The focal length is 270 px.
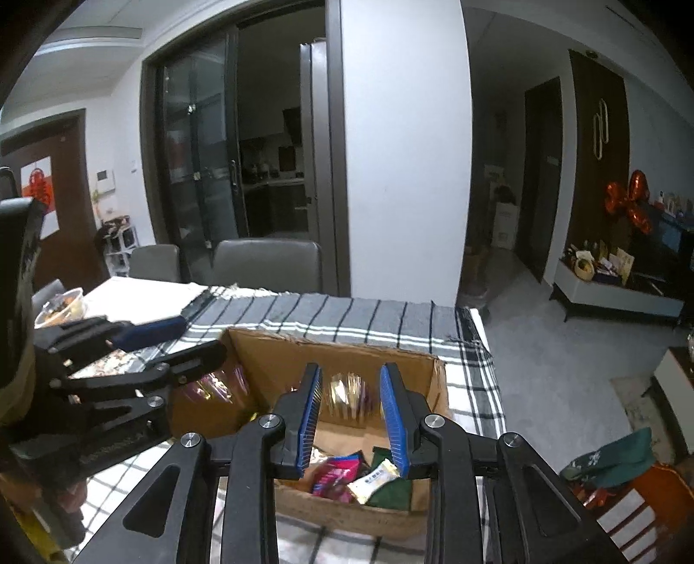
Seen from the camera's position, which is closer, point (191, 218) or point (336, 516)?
point (336, 516)

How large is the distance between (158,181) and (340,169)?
4.946ft

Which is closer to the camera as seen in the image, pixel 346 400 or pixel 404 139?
pixel 346 400

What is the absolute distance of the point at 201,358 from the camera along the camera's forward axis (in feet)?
0.43

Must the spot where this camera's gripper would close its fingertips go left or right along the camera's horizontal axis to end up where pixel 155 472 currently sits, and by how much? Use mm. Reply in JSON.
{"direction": "left", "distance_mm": 57}

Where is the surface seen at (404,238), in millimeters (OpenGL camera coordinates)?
(267, 306, -1315)

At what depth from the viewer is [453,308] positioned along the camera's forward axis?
0.57 meters

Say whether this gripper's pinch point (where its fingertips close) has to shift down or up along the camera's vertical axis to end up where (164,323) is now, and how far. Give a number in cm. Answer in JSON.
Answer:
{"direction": "up", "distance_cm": 1.9}

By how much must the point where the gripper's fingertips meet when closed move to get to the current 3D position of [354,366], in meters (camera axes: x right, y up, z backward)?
(0.002, -0.031, -0.131)

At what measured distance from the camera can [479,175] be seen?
115.53 inches

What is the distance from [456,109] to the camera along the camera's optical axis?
92.1cm

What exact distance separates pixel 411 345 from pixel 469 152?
102.7cm

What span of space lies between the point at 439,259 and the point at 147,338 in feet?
4.42

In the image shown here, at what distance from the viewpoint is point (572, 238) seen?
165.5cm

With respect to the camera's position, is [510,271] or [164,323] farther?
[510,271]

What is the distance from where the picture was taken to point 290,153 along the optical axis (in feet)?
11.02

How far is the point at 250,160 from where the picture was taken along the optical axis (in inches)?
133.29

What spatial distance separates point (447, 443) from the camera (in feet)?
0.22

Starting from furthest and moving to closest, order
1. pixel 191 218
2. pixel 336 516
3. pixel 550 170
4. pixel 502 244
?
pixel 502 244 > pixel 550 170 > pixel 191 218 > pixel 336 516

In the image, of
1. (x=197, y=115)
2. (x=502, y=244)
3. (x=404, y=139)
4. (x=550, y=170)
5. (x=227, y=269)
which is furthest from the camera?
(x=502, y=244)

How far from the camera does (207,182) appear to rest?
148.9 cm

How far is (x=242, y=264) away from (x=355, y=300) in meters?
0.36

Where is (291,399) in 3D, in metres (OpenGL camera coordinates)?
(-0.023, -0.038, -0.094)

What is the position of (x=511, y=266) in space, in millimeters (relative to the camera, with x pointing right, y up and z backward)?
(1766, 355, -2558)

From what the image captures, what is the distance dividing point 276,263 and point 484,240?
10.530ft

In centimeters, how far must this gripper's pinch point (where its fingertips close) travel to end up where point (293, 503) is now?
11.6

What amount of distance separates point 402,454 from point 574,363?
1.93m
